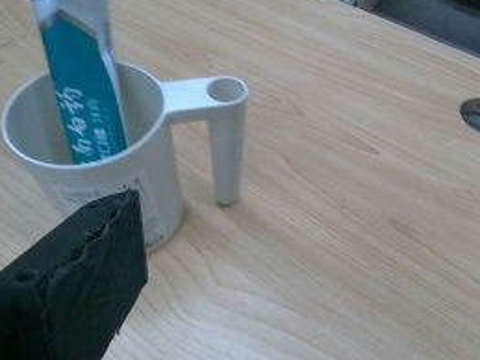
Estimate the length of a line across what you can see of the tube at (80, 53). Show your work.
True size ≈ 3.0 cm
Edge pixels: (49, 62), (112, 45)
Size in the image = √((112 - 49)² + (62 - 45)²) = 65 px
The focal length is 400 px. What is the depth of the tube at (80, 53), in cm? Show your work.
Distance from the camera = focal length · true size / size in the image = 400 · 3.0 / 65 = 18.5 cm
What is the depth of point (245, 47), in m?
0.397
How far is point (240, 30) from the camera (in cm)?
41.4
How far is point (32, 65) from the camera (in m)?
0.354
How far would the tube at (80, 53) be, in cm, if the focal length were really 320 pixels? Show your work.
Distance from the camera = focal length · true size / size in the image = 320 · 3.0 / 65 = 14.8 cm
